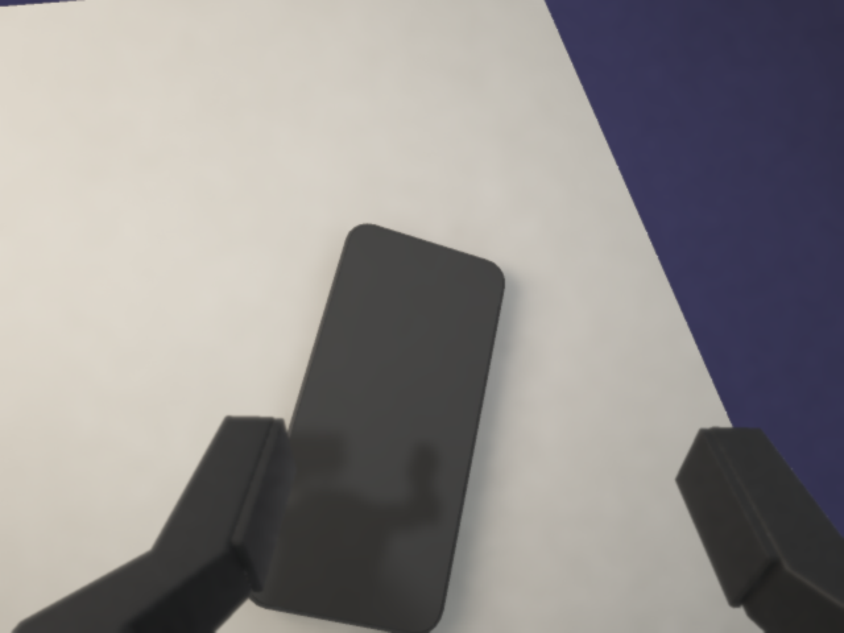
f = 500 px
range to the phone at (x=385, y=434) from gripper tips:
10.8 cm
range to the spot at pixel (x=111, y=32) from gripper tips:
25.0 cm
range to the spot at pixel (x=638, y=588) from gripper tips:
16.9 cm
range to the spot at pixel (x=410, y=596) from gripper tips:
12.0 cm
